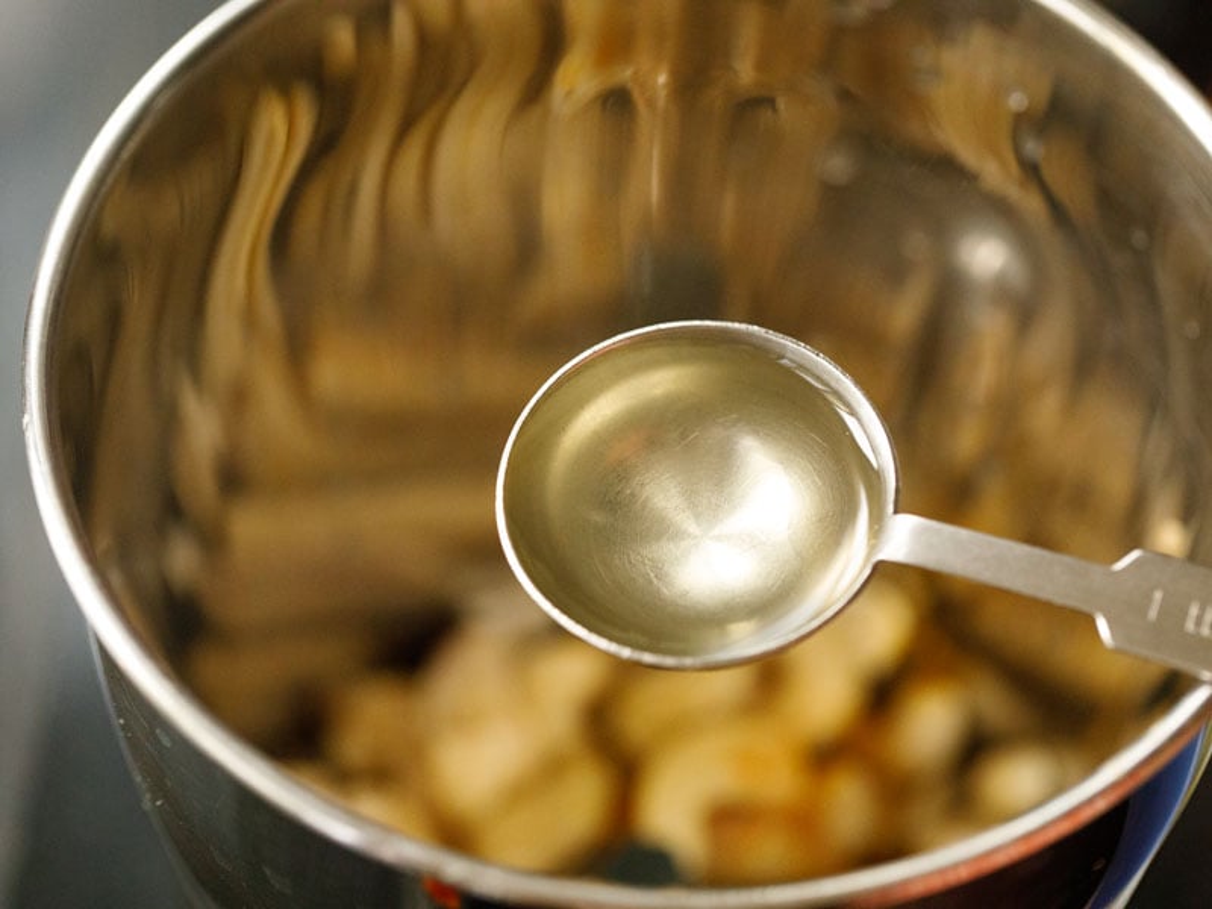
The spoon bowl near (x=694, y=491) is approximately 1.7 inches in width.
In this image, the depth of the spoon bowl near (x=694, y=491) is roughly 10.5 inches.
